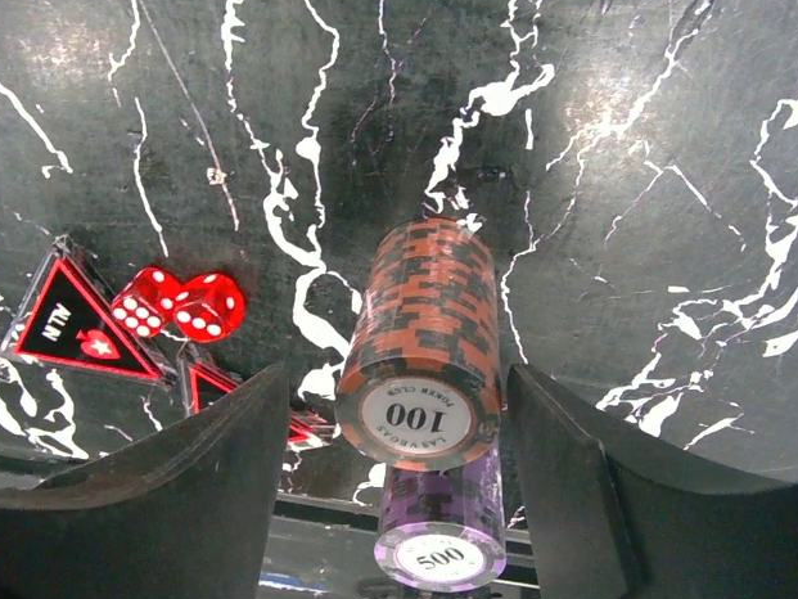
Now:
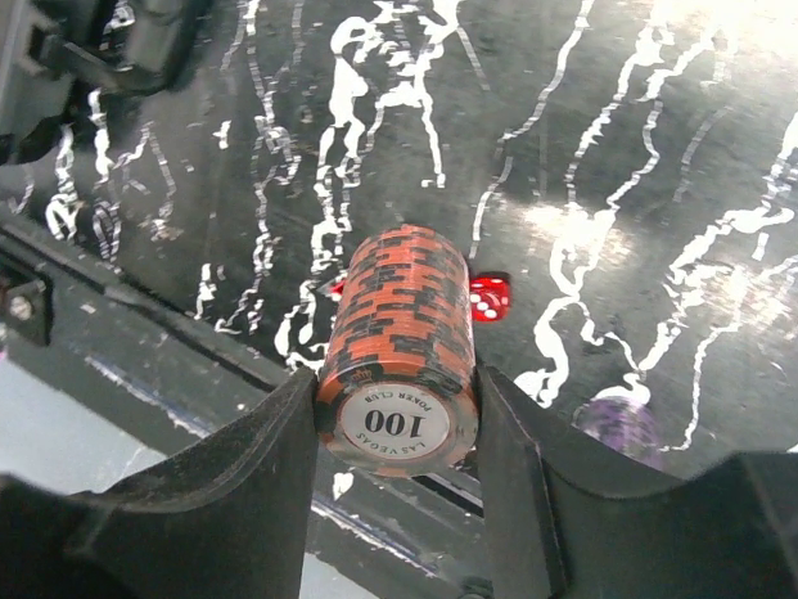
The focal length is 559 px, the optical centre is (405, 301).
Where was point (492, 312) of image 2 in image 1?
[215, 327]
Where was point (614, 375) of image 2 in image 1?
hidden
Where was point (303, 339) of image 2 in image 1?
[31, 411]
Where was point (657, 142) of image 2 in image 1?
[324, 10]
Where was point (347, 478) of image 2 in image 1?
hidden
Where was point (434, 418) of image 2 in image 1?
moved
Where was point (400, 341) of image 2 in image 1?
moved
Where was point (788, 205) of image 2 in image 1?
[545, 57]
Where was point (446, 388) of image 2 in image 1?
moved
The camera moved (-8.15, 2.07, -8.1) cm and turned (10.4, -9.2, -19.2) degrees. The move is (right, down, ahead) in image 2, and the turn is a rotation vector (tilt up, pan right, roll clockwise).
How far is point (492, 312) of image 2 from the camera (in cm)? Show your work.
In image 1: (215, 327)
Lens distortion: small
Corrected for the turn = (215, 327) rotated by (-10.4, 9.2, 19.2) degrees = (293, 377)
Parallax in x = 293 - 492 = -199 px
Pixels from centre = 293 - 405 = -112 px
Depth = (focal length × move right - pixels from centre × move ahead) / parallax = (559 × (-8.15) - (-112) × (-8.1)) / (-199) = (-4555.85 - 907.2) / (-199) = -5463.05 / (-199) = 27.5 cm
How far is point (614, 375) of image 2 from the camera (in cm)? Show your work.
In image 1: hidden, so can't triangulate
Depth by eye ≈ 27.8 cm
